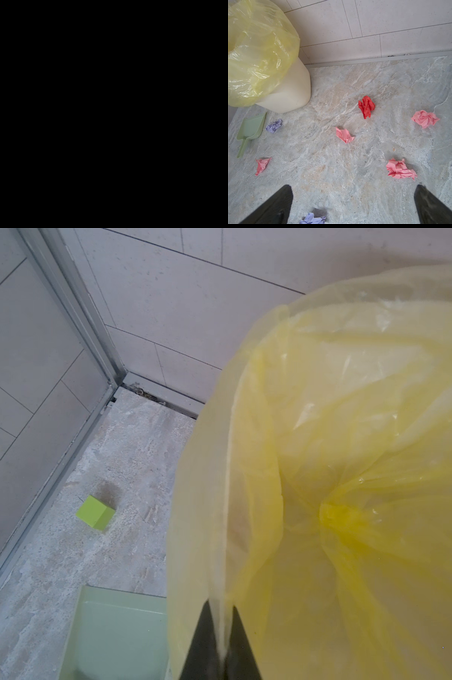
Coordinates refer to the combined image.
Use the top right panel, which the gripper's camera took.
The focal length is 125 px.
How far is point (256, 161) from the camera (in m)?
0.471
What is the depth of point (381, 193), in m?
0.327
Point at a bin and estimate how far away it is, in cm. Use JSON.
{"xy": [291, 87], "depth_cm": 43.3}
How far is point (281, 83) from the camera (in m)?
0.392
